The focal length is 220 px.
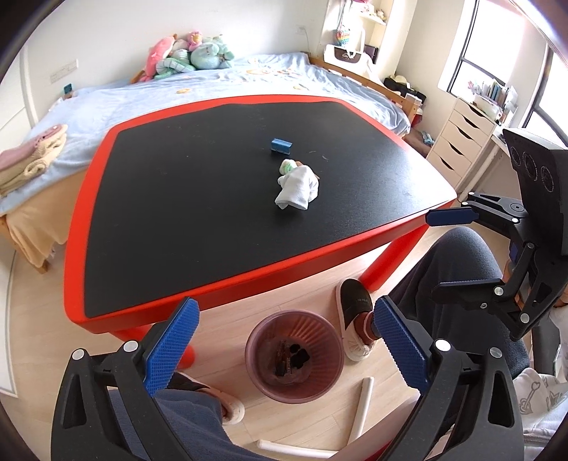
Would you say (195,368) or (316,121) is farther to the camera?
(195,368)

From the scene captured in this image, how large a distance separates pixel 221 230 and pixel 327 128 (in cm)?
34.9

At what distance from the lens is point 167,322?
0.083 m

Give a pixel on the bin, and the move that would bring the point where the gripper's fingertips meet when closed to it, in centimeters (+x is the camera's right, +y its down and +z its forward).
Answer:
[295,355], offset (2.5, 29.2, 43.1)

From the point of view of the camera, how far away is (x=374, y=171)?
1.170 feet

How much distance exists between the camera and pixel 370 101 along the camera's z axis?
84.9 cm

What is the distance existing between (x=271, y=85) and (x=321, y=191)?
0.822 m

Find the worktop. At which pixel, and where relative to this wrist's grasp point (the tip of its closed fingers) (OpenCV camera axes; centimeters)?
(249,291), offset (-4.0, 2.0, 9.6)

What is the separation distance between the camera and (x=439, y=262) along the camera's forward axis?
271 mm

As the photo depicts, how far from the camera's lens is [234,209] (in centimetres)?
25.7

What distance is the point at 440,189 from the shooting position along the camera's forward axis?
0.372m

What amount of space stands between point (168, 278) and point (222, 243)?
6.9 cm

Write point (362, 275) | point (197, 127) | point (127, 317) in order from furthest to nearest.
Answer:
point (362, 275)
point (197, 127)
point (127, 317)

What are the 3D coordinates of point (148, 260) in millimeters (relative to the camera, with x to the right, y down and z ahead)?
(-148, 22, 200)

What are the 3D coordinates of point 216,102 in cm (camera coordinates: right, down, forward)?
(-18.4, -36.0, 46.5)

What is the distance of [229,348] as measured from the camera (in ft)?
1.861

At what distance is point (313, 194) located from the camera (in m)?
0.279

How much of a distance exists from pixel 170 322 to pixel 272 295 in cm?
62.3

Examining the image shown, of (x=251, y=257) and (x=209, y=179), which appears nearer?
(x=251, y=257)
